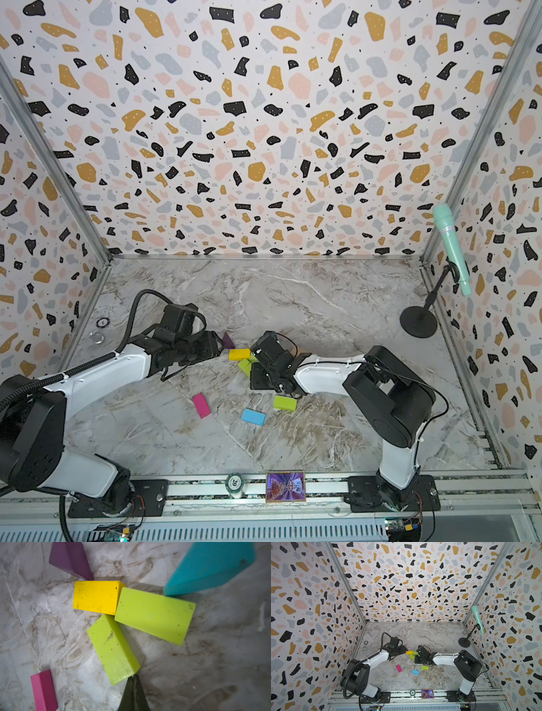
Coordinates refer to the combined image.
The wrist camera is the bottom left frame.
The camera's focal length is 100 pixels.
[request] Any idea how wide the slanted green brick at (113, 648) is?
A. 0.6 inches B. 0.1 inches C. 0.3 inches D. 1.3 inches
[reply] D. 1.3 inches
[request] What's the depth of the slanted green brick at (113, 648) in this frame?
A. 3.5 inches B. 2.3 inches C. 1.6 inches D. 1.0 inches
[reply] A. 3.5 inches
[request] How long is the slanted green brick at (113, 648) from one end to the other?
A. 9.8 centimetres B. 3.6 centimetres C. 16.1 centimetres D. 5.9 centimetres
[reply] D. 5.9 centimetres
